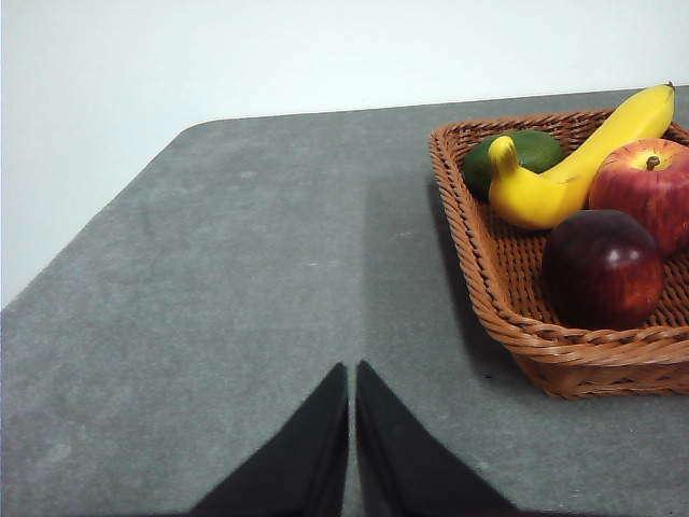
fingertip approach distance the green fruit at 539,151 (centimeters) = 28.5
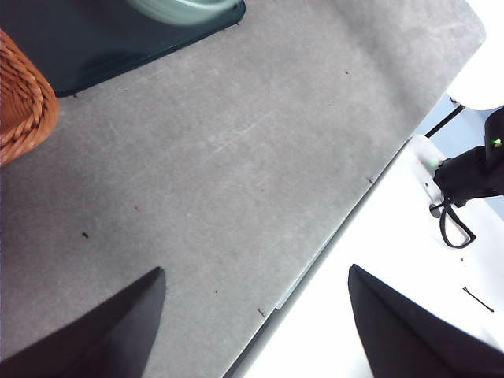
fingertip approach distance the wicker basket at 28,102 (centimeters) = 13.2
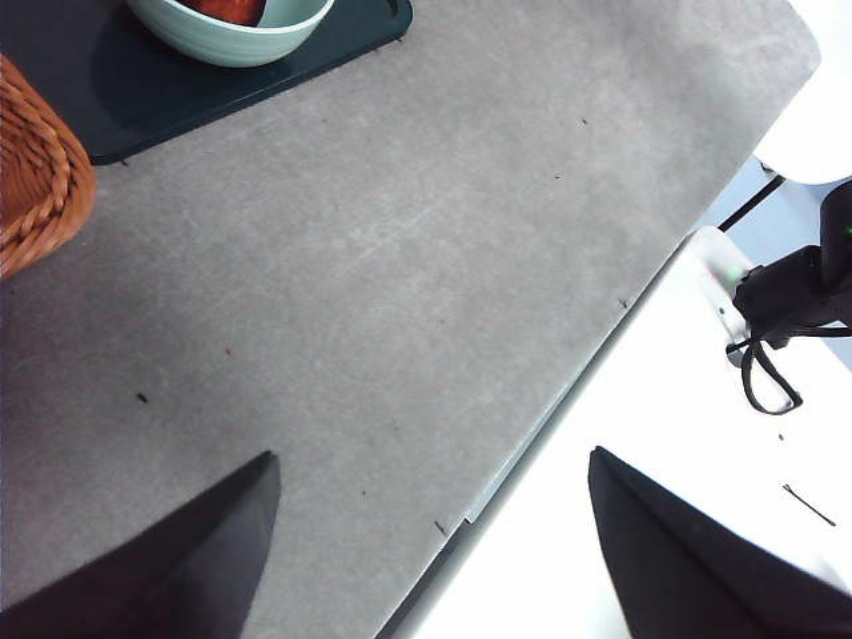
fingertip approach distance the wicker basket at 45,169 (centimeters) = 13.2
